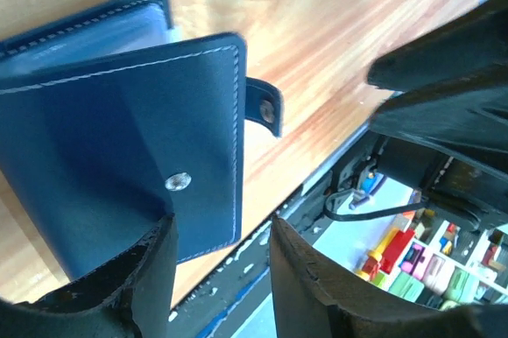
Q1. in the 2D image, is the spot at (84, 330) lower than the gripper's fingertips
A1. yes

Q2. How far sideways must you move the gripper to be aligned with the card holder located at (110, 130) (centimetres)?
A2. left: 3.3 centimetres

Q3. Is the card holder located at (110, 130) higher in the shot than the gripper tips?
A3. yes

